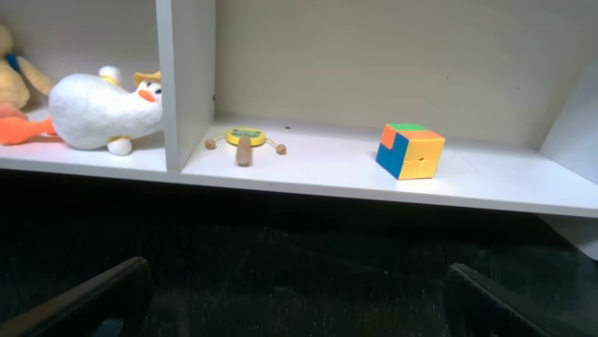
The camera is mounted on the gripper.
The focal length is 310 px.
far object pixel (x=422, y=53) vs the small wooden rattle drum at (x=244, y=145): pixel (x=422, y=53)
distance from camera to the colour cube at (x=409, y=150) (centimeters): 35
the small wooden rattle drum at (x=244, y=145)–pixel (x=298, y=309) distance (centimeters): 20
lens-to-pixel (x=447, y=101) distance (centimeters): 53
direct distance pixel (x=447, y=101)–the colour cube at (x=409, y=150) (centimeters): 24
